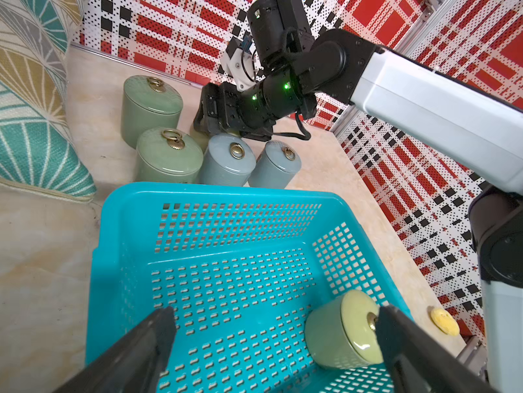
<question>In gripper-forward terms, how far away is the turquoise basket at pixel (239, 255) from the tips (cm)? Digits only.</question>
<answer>20.8</answer>
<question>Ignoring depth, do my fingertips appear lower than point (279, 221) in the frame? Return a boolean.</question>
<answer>True</answer>
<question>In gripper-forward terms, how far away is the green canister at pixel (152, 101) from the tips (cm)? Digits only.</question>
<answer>28.0</answer>
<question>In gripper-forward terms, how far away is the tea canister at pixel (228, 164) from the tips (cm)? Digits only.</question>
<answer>25.0</answer>
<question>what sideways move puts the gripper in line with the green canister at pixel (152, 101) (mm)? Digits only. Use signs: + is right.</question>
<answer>-177</answer>
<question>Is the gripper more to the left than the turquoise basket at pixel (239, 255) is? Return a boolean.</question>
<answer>False</answer>
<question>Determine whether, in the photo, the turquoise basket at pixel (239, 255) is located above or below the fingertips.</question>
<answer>Above</answer>
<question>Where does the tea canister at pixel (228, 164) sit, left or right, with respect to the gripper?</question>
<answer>left</answer>
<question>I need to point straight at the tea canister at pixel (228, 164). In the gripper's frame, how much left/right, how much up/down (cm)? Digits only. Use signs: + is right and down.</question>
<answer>(-6.7, 2.4)</answer>
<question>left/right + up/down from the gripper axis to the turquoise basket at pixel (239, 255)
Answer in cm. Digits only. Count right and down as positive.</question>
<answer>(-5.4, 15.1)</answer>
